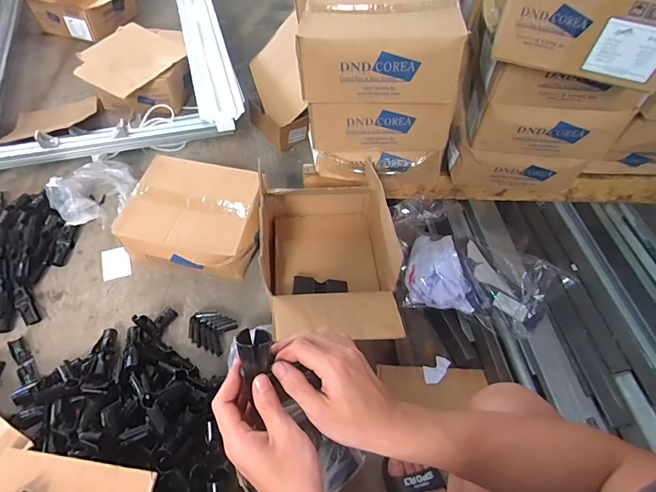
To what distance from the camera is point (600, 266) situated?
1034 mm

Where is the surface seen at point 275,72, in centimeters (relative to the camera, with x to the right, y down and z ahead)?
(-16.7, -54.7, 122.2)

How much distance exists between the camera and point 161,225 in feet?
3.151

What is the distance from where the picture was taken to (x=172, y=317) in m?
0.933

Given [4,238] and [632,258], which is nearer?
[4,238]

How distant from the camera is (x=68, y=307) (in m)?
0.945

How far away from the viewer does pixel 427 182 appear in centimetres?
105.3

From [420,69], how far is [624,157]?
2.297 ft

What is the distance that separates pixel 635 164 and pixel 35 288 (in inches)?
63.61

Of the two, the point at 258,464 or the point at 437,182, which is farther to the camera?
the point at 437,182

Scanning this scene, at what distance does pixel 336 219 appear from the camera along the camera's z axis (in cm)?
108.2

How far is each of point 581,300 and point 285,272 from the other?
747 millimetres

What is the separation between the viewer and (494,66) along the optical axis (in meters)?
0.759

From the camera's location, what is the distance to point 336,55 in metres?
0.717

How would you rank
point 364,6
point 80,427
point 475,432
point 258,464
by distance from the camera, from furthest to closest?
1. point 364,6
2. point 80,427
3. point 475,432
4. point 258,464

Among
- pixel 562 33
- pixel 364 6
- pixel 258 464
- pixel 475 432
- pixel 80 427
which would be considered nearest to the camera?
pixel 258 464

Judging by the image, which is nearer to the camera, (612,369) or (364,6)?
(364,6)

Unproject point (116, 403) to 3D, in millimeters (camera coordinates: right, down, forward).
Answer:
(-422, 313, 772)

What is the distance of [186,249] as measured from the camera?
0.949 metres

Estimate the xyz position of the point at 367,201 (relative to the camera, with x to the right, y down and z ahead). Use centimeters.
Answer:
(11.0, -12.3, 107.4)

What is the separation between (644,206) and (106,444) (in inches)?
60.09

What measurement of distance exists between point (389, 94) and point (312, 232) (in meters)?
0.425

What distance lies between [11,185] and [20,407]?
2.318 feet
